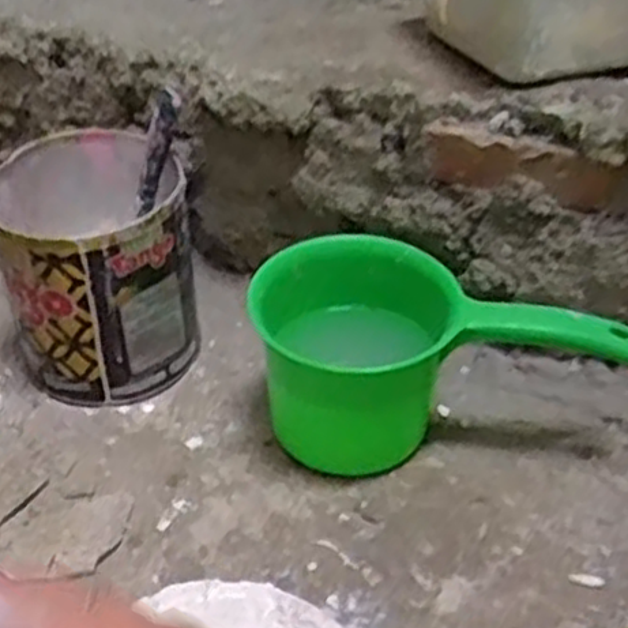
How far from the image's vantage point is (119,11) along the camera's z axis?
0.828 meters

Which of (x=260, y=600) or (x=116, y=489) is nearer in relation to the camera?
(x=260, y=600)

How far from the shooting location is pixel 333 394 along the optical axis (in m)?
0.615

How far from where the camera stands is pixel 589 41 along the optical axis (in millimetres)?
633

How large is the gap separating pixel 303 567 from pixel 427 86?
0.337 meters

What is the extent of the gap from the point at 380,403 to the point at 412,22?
13.29 inches

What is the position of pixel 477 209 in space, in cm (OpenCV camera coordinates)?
(11.4, -7.2, 68.0)

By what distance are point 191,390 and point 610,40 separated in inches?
14.94

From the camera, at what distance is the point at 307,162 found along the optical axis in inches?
28.32

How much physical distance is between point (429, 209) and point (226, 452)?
0.754ft

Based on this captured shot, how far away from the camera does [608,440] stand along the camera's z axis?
2.192 feet

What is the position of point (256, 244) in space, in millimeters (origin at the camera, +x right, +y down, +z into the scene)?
(-48, -56, 792)

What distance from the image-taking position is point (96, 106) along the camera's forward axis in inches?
31.51

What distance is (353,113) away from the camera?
694 millimetres

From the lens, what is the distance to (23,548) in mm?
588

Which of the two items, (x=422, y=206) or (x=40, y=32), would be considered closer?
(x=422, y=206)

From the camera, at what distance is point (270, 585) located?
56.2cm

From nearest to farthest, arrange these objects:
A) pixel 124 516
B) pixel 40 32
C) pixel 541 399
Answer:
pixel 124 516 < pixel 541 399 < pixel 40 32

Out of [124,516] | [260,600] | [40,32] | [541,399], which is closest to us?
[260,600]

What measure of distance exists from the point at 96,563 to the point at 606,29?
47.5 centimetres

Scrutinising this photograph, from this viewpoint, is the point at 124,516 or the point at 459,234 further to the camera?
the point at 459,234

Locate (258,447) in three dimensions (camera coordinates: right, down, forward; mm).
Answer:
(-41, 99, 682)

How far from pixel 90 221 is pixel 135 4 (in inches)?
8.15
